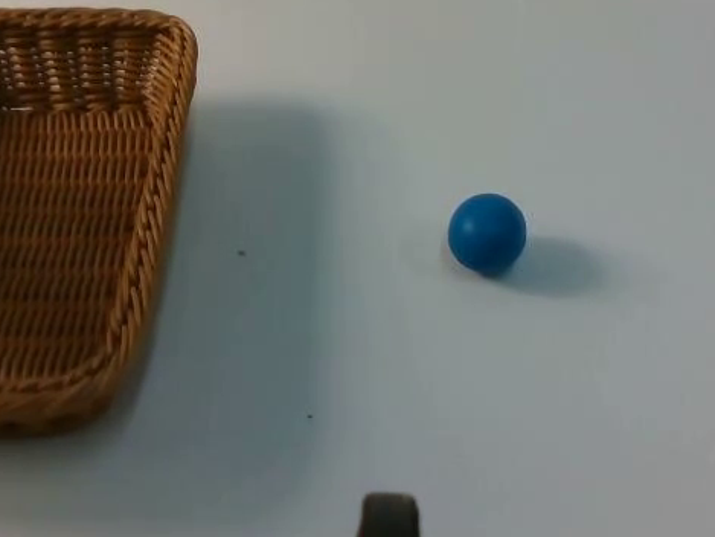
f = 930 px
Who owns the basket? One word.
I can't tell who owns it from the photo.
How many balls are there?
There is one ball.
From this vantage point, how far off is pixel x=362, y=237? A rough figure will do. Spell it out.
fifty-five centimetres
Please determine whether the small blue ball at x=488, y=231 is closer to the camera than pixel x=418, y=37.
yes
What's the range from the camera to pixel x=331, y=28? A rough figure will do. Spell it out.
sixty-nine centimetres
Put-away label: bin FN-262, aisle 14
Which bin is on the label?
Bin FN-262.
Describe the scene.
A blue ball sits on a pale, smooth surface, casting a soft shadow to its right. Part of a brown woven basket is visible on the left, and a dark, blurry tip shows at the bottom edge.
